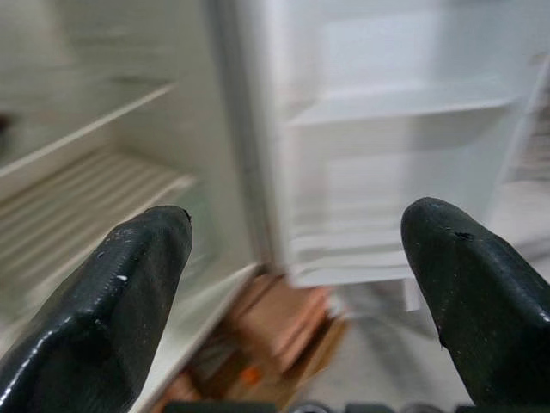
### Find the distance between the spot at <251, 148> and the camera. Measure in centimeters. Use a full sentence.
From the viewpoint of this photo, the spot at <251, 148> is 58.4 centimeters away.

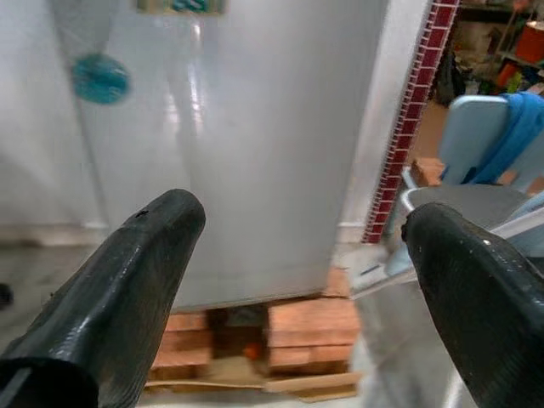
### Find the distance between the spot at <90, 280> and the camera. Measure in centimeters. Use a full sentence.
From the viewpoint of this photo, the spot at <90, 280> is 6.1 centimeters away.

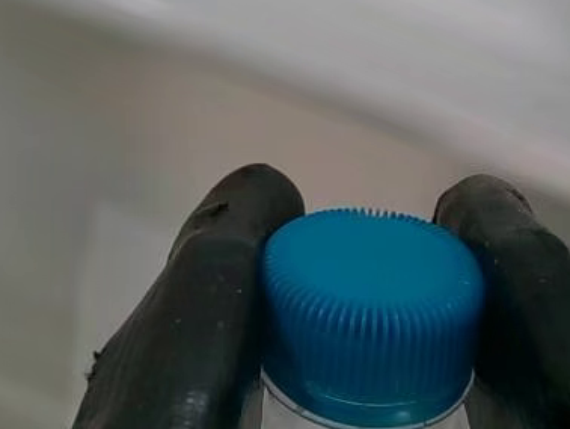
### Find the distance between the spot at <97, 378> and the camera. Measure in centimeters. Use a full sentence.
From the viewpoint of this photo, the spot at <97, 378> is 6.2 centimeters away.

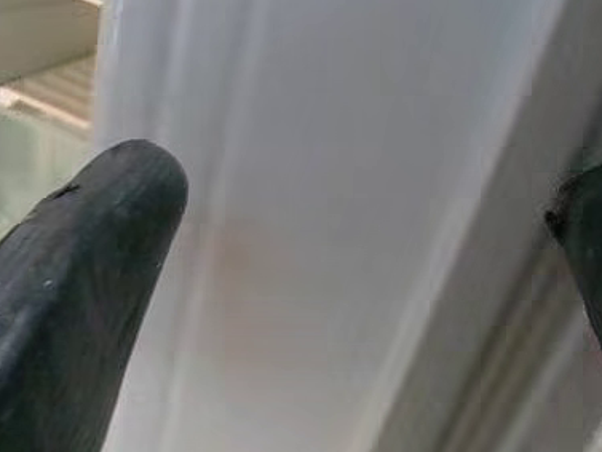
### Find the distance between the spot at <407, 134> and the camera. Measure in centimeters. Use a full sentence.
From the viewpoint of this photo, the spot at <407, 134> is 10.1 centimeters away.

